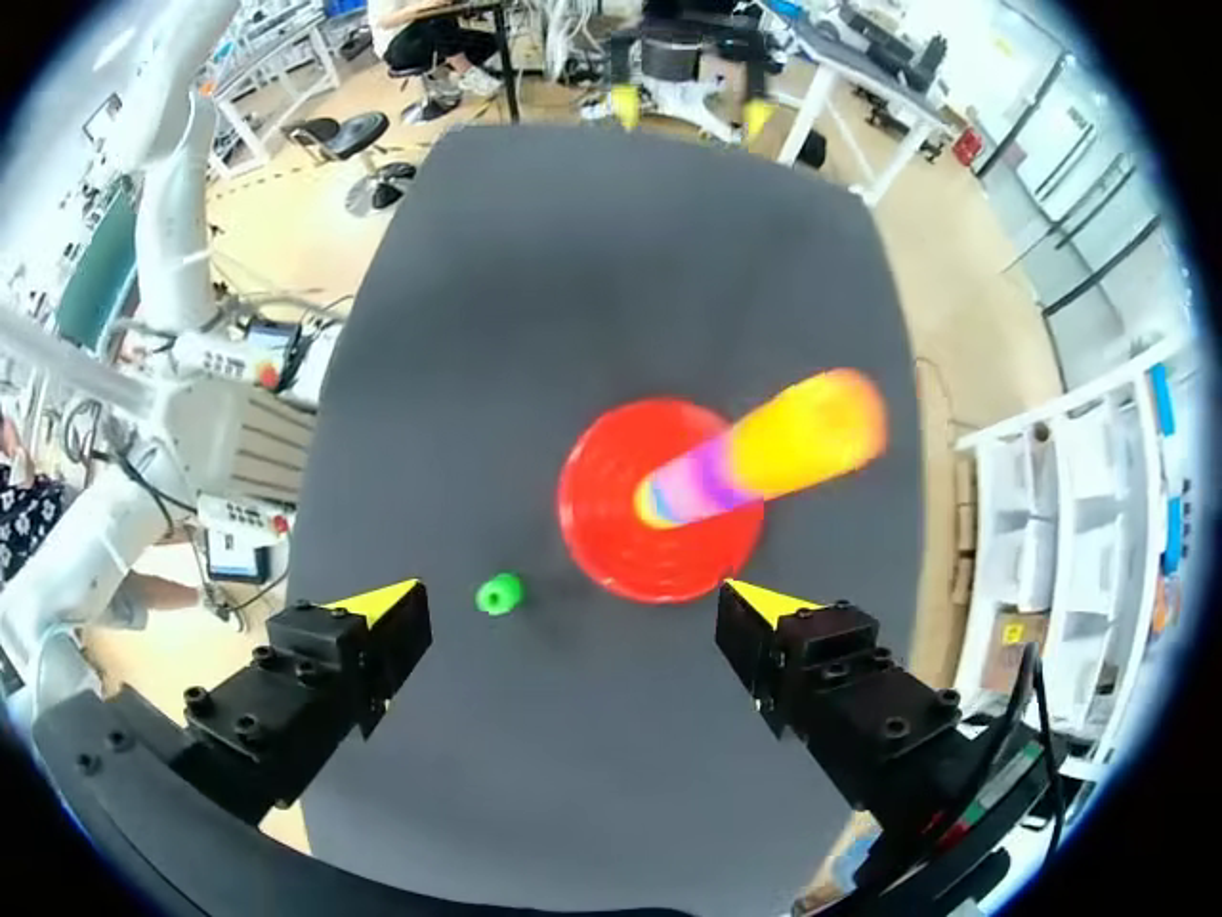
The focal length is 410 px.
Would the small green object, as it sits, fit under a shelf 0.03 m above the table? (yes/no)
no
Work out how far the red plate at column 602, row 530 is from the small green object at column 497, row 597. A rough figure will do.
approximately 0.10 m
